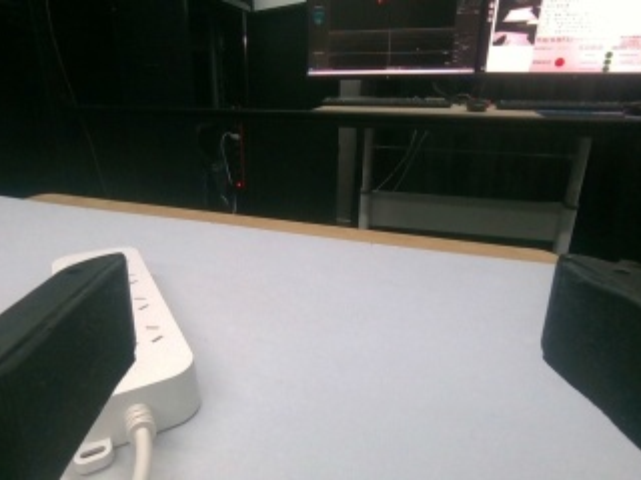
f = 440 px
Tell me the distance from the viewpoint to the white counter seen at <365, 301>. Measure in inches. Digits only.
14.4
Estimate how far from the lens the white power strip seen at <159, 339> is. Measure in inches. Digits only.
9.7
How far does the camera sit from point <287, 129>? Measure in inches. Digits only.
85.0
What depth does the camera see point <363, 241> at? Measure in inches. Digits only.
21.2
Determine whether point <223, 309> is located at a distance greater than 20 in from the camera.
nope
